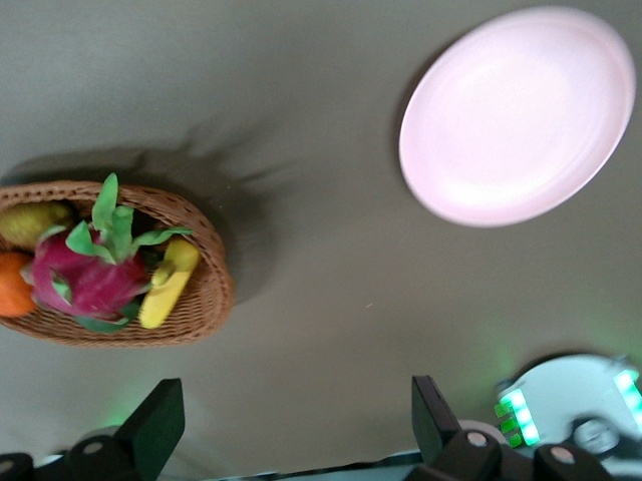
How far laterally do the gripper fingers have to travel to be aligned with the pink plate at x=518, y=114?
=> Right: 191 millimeters
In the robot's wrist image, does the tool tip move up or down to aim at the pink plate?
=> Up
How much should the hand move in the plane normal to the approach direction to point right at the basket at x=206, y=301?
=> Left: 134 millimeters, then down: 52 millimeters
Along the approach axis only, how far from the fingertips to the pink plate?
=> 206 millimeters
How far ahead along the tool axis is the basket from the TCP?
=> 323 millimeters
